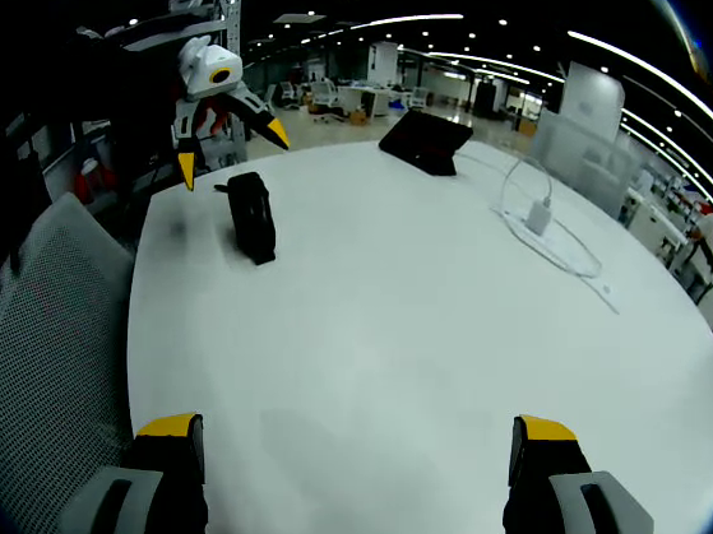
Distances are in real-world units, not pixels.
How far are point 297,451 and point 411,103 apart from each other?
510.4 centimetres

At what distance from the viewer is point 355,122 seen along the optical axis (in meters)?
3.570

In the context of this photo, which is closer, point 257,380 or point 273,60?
point 257,380

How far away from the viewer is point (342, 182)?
46.7 centimetres

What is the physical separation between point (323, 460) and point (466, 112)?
618.0 cm

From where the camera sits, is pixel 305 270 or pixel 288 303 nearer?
pixel 288 303

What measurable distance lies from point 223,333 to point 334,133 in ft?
11.031

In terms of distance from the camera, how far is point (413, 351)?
22.2 centimetres

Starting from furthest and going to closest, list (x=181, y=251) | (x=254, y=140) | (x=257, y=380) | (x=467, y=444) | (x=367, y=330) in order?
(x=254, y=140), (x=181, y=251), (x=367, y=330), (x=257, y=380), (x=467, y=444)

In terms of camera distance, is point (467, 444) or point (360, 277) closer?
point (467, 444)

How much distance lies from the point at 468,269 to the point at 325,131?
3.355 m

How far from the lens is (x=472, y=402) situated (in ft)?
0.606

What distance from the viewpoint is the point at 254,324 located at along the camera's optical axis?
0.234 metres

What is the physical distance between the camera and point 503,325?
0.806 feet

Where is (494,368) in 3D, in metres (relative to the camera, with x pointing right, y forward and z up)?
(0.124, 0.208, -0.090)

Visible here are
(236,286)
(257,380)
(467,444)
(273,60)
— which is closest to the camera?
(467,444)

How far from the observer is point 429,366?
0.690 ft

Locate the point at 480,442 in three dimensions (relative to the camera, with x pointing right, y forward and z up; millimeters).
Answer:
(95, 158, -132)

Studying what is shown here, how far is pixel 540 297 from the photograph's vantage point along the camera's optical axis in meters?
0.278

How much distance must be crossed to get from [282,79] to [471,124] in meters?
3.710

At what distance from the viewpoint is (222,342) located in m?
0.216

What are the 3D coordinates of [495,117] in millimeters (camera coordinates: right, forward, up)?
(2930, 4577, 3236)

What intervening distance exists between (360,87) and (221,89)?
430.3 cm
